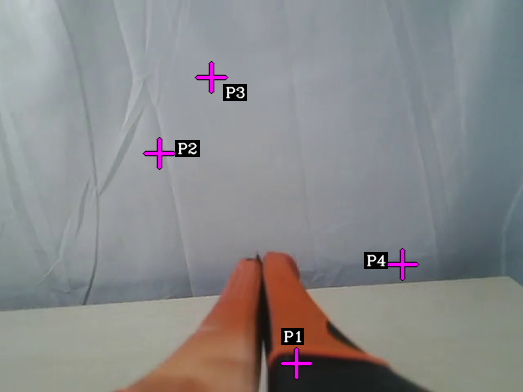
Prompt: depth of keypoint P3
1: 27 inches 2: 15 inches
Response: 1

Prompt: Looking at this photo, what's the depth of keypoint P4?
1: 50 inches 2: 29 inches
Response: 2

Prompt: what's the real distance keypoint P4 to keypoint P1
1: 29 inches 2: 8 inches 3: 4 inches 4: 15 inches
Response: 1

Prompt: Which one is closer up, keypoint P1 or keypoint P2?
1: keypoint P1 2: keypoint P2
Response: 1

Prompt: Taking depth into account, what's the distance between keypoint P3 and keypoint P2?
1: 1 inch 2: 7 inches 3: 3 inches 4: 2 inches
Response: 2

